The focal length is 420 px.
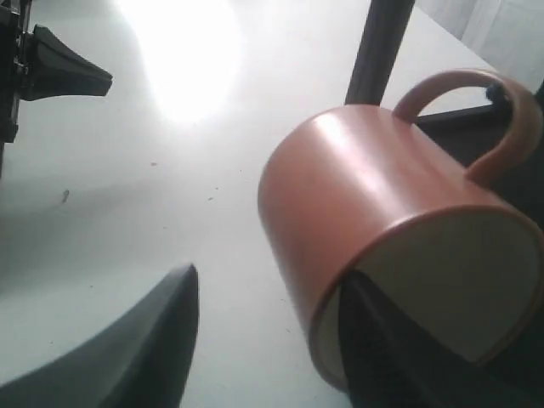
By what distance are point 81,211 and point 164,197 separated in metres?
0.083

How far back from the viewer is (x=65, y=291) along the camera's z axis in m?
0.370

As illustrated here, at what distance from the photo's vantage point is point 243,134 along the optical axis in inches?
21.28

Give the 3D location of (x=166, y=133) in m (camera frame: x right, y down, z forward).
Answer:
(-0.133, -0.068, 0.533)

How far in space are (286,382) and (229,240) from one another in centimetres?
14.5

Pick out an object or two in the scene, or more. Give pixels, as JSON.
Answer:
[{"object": "pink mug", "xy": [357, 195]}]

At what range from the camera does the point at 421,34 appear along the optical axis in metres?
0.779

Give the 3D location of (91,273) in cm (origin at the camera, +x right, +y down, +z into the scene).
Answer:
(-16.4, 7.9, 38.5)

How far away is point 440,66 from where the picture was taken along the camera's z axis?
2.278 ft

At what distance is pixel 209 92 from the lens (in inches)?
23.83

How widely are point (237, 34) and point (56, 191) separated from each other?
431 mm

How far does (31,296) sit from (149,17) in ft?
1.847

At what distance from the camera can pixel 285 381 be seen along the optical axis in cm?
33.1

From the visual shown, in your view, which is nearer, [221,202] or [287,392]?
[287,392]

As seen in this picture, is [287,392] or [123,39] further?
[123,39]

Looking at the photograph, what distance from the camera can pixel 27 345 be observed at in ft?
1.101

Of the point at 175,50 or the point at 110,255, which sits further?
the point at 175,50

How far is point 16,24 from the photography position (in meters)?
0.329
